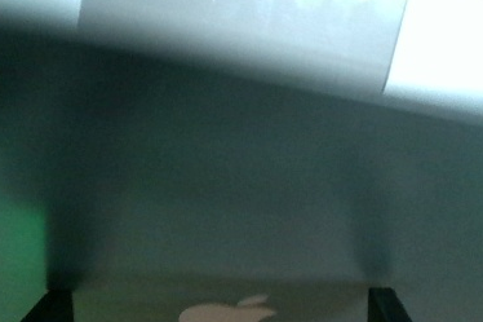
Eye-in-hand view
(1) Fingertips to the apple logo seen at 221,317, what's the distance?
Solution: ~0.2 inches
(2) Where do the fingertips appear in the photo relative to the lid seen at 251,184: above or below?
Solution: Below
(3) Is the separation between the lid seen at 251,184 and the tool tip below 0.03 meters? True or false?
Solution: False
